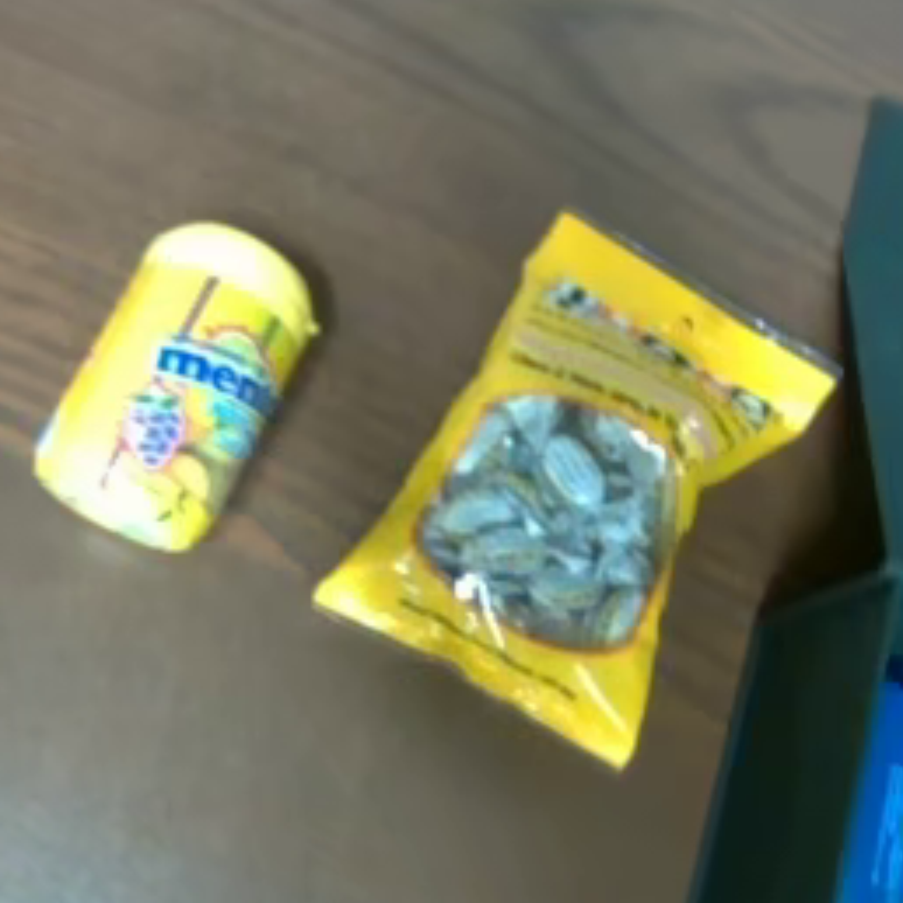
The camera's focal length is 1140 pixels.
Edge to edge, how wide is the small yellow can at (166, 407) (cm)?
The span of the small yellow can at (166, 407) from edge to edge is 5.5 cm.
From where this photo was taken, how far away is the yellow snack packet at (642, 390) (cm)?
The yellow snack packet at (642, 390) is at a depth of 37.7 cm.
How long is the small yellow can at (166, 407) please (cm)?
The estimate for the length of the small yellow can at (166, 407) is 9.6 cm.
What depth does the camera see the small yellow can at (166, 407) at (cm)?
From where the picture was taken, the small yellow can at (166, 407) is about 32.6 cm away.
